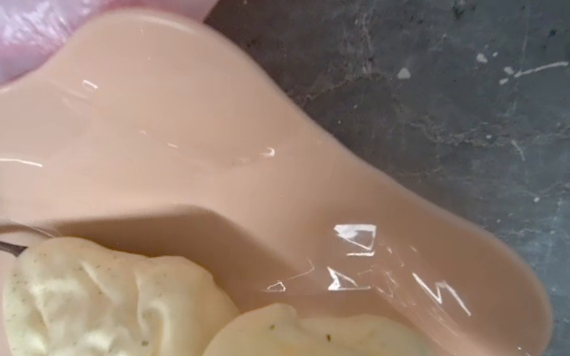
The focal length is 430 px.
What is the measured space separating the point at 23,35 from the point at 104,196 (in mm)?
46

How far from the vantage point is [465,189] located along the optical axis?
15.9cm

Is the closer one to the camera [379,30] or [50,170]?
[50,170]

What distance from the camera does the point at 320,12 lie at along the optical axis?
5.96 inches

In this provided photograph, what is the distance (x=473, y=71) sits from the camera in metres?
0.151

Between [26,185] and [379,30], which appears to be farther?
[379,30]

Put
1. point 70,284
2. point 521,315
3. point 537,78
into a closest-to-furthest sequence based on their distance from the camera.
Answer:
point 521,315
point 70,284
point 537,78

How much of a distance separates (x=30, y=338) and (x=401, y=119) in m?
0.135

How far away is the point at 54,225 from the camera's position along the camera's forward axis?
137 mm

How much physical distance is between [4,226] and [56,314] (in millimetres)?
35

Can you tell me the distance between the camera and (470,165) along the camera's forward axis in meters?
0.157

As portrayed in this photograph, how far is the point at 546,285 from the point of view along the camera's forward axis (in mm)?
164

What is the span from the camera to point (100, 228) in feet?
0.453

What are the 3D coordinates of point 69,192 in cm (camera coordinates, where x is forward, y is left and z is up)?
(12.9, 6.3, -0.5)

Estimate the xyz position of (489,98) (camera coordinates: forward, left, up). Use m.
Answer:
(0.152, -0.073, 0.026)

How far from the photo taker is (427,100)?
0.154m

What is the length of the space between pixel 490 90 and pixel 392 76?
0.035 meters

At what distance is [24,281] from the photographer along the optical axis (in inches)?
4.88

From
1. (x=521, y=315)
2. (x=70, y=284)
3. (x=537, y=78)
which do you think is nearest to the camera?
(x=521, y=315)

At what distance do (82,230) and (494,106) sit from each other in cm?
14.6

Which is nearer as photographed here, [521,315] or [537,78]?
[521,315]

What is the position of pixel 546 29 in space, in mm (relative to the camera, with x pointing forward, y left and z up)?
(147, -89, 47)

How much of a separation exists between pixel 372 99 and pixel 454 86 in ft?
0.096
